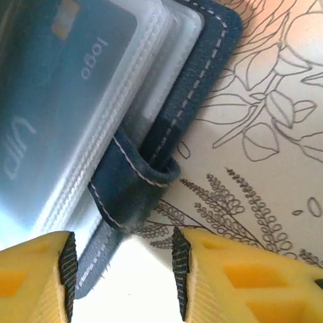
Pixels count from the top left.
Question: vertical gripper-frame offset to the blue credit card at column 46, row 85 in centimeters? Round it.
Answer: 4 centimeters up

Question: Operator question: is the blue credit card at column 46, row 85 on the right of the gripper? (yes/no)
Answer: no

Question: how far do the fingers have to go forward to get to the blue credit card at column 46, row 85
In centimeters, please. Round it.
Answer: 3 centimeters

